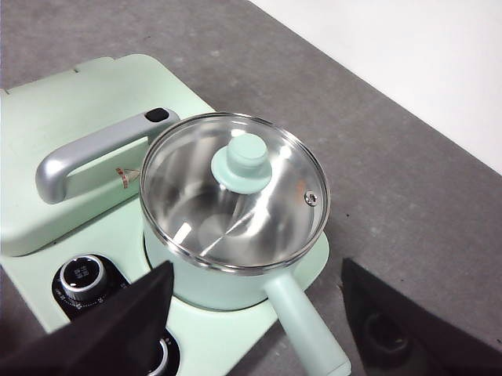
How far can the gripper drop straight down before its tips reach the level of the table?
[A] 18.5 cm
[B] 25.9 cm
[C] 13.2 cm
[B] 25.9 cm
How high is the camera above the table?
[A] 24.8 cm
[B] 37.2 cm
[B] 37.2 cm
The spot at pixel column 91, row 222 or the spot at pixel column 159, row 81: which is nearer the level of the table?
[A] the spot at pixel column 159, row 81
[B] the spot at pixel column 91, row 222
[B] the spot at pixel column 91, row 222
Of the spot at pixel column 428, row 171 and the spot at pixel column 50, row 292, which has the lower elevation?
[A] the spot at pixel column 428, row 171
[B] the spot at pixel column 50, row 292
[A] the spot at pixel column 428, row 171
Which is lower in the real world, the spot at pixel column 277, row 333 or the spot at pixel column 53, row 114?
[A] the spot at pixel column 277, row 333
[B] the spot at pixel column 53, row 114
[A] the spot at pixel column 277, row 333
